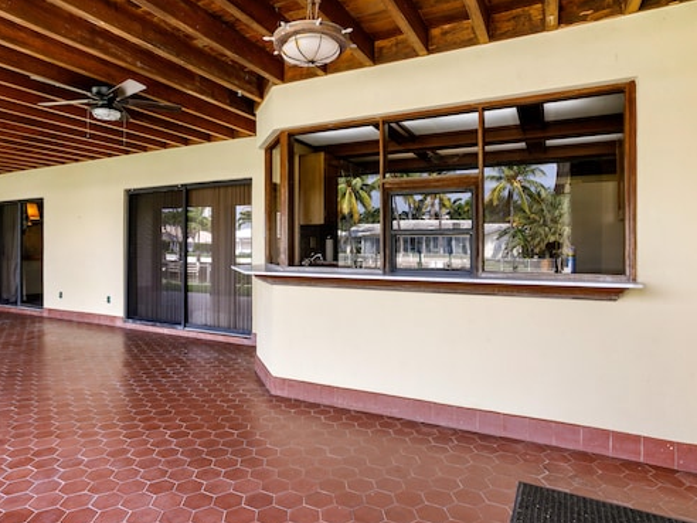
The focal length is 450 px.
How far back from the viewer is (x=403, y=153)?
386cm

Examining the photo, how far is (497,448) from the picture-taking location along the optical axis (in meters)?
3.16

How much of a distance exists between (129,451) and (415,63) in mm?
3573

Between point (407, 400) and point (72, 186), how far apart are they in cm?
724

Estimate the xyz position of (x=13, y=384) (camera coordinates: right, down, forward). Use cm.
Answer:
(-331, 122, 411)

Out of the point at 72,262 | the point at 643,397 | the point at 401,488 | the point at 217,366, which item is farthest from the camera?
the point at 72,262

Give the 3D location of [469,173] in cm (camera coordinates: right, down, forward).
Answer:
(92, -68, 354)

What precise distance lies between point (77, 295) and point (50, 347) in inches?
90.6

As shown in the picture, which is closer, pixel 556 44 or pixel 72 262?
pixel 556 44

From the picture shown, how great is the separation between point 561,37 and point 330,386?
3164 mm

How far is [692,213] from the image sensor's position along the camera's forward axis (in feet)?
9.70

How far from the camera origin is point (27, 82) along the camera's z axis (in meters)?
3.99

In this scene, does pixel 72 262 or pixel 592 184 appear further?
pixel 72 262

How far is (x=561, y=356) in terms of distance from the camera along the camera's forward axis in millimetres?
3223

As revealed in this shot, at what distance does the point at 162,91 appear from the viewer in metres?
4.60

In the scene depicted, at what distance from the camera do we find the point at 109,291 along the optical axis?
7.32 metres

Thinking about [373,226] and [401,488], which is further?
[373,226]

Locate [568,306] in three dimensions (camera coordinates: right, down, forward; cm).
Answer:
(150, 31, 320)

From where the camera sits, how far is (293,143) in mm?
4262

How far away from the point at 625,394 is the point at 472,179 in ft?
5.89

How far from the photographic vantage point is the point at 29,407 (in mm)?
3539

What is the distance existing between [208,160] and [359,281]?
3834mm

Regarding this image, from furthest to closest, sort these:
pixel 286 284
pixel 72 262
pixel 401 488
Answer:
pixel 72 262 → pixel 286 284 → pixel 401 488
